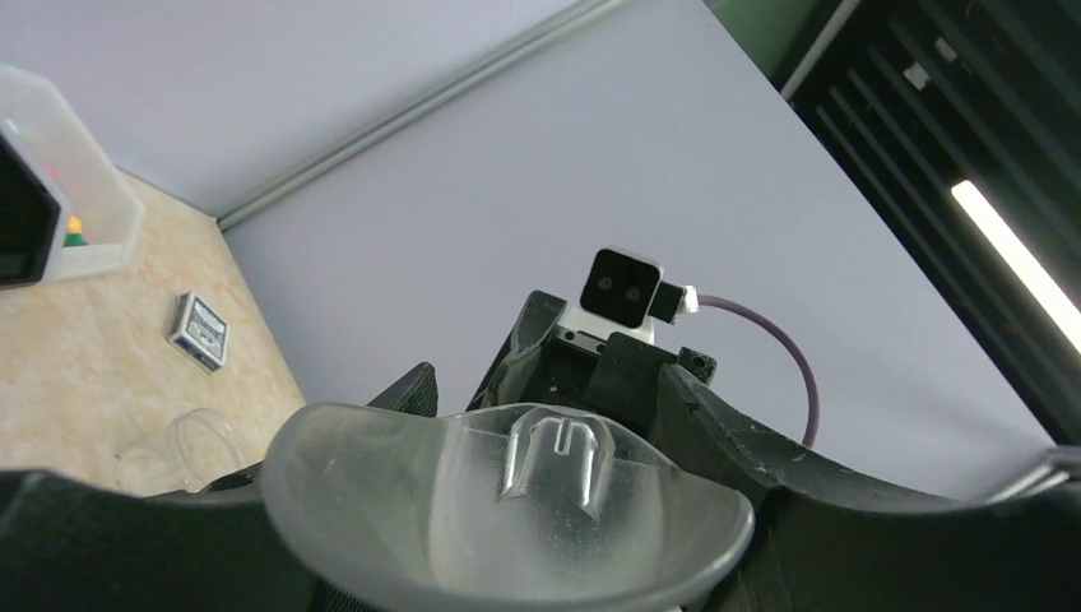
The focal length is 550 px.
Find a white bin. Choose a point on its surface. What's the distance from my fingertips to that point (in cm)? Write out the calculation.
Where the fingertips would meet: pixel (549, 377), depth ≈ 14.9 cm
White bin: pixel (42, 128), depth ≈ 51.6 cm
Forward = object depth − fingertip depth = 51.6 − 14.9 = 36.7 cm
Right of the fingertips ≈ -48.0 cm
Down from the fingertips ≈ -18.8 cm
Straight-line distance = √(forward² + right² + down²) = √(36.7² + (-48.0)² + (-18.8)²) = 63.3 cm
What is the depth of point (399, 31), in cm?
80.1
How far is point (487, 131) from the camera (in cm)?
95.2
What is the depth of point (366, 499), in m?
0.07
